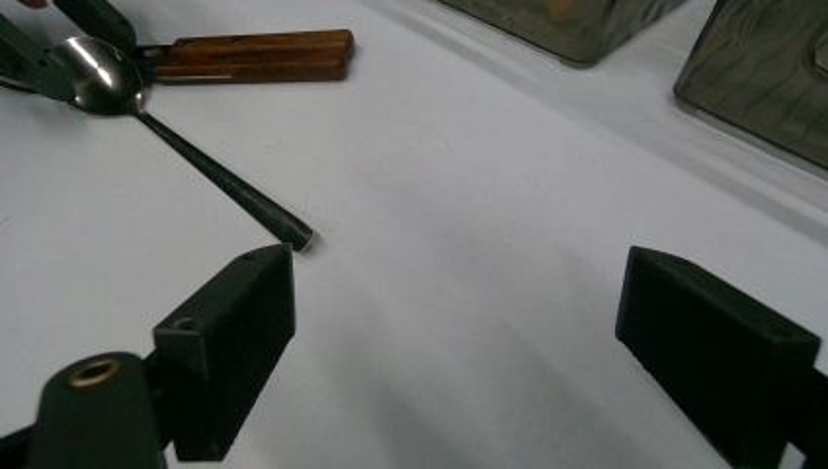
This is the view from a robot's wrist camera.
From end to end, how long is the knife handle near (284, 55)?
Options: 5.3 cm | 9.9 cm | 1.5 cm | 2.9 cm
9.9 cm
